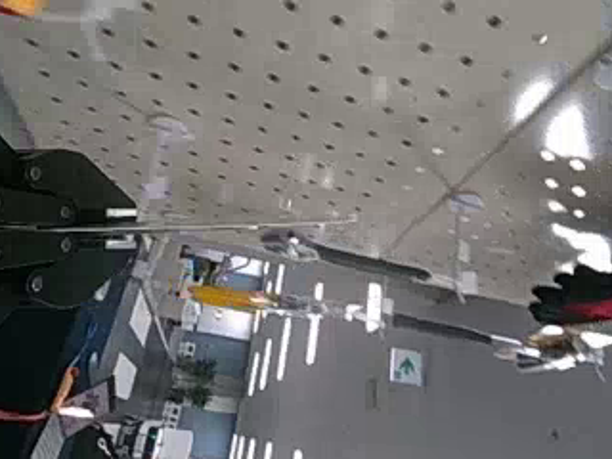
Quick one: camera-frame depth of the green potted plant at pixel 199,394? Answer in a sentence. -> The camera is separated from the green potted plant at pixel 199,394 by 5700mm.
